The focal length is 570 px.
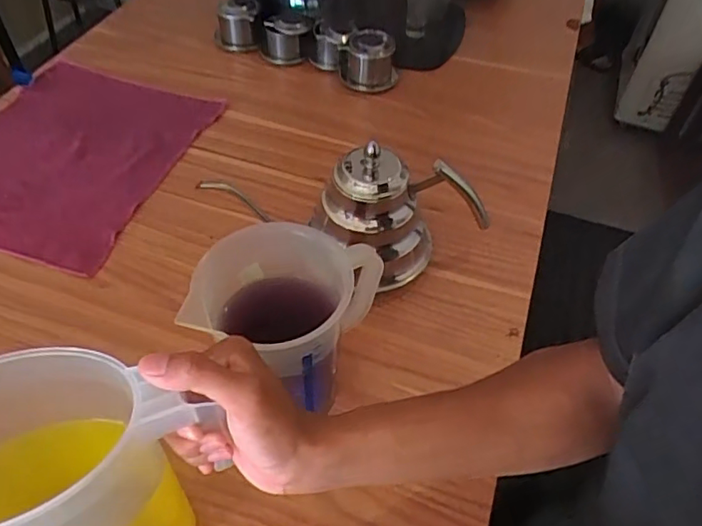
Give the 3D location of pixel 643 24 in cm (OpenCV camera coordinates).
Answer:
(109.8, -89.5, 212.1)

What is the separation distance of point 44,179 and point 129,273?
0.21 metres

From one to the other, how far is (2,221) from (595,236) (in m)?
1.94

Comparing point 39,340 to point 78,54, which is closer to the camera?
point 39,340

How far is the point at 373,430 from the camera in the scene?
359mm

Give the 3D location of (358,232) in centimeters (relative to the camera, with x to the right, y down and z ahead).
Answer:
(0.8, -3.1, 57.4)

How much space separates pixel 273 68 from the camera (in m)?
0.91

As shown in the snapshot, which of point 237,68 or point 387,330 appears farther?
point 237,68

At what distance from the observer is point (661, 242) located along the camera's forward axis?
37.5 cm

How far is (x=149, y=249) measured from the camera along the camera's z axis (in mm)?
663

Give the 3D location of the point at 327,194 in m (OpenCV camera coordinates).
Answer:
(-0.025, -0.071, 0.592)

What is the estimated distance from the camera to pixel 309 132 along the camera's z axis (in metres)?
0.82

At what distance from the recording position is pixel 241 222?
2.291 feet

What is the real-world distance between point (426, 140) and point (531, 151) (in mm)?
148

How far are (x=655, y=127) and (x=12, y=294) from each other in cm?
221.2

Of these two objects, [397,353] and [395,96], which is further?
[395,96]

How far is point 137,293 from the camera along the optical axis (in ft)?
2.04

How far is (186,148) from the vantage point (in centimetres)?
76.9

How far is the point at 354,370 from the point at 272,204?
0.26 m

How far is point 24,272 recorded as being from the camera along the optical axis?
0.64 m

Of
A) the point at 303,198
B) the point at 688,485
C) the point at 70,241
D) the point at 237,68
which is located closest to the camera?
the point at 688,485

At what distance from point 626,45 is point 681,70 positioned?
338mm

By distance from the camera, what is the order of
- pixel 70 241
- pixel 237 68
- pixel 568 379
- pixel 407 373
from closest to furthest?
pixel 568 379 → pixel 407 373 → pixel 70 241 → pixel 237 68
